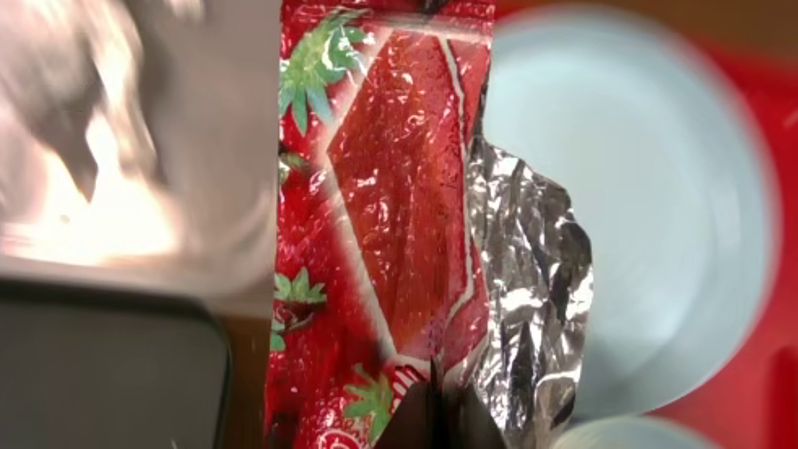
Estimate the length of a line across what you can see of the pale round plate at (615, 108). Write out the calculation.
Real size ≈ 19.4 cm
Edges: (581, 6), (704, 382)
Size in pixels = sqrt((704 - 581)^2 + (382 - 6)^2) = 396 px
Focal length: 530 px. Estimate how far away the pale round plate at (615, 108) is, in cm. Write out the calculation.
Distance = focal length * real size / size in pixels = 530 * 19.4 / 396 = 26.0 cm
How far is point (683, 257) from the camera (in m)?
0.247
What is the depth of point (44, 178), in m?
0.208
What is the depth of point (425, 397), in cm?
8.3
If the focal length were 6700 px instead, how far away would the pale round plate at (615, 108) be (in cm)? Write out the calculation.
Distance = focal length * real size / size in pixels = 6700 * 19.4 / 396 = 328.2 cm
